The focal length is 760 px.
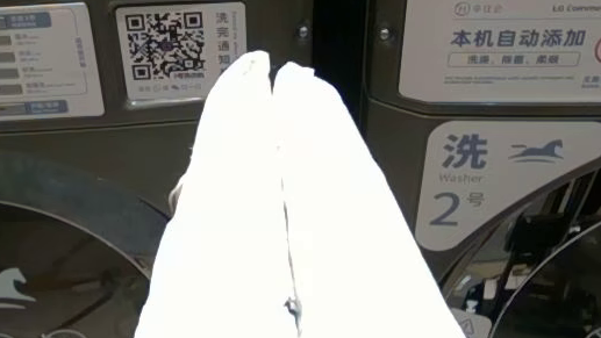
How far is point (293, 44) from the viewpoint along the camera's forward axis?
0.62 meters

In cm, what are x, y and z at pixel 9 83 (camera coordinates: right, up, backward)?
(-23.6, 6.9, -58.7)

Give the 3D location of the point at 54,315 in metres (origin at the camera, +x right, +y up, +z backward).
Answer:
(-0.264, -0.155, -0.787)

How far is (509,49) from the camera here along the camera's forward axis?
0.61m

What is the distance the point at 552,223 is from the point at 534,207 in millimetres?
33

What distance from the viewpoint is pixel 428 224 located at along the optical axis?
72.5cm

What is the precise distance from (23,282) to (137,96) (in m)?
0.27

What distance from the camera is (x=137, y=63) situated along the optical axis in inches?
23.49

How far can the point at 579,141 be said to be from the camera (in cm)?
66.9

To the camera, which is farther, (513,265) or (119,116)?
(513,265)

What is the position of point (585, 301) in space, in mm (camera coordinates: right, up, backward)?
(280, -132, -813)

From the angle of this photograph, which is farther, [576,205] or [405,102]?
[576,205]

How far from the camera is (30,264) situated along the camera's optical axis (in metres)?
0.74

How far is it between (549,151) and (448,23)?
158 millimetres

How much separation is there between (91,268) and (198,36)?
0.951 feet

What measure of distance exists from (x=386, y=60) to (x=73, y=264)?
0.36 meters

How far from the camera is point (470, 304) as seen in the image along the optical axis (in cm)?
80.0

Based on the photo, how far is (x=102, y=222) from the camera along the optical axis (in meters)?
0.71

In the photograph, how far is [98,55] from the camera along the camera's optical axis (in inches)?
23.02

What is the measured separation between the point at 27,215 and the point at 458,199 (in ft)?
1.31
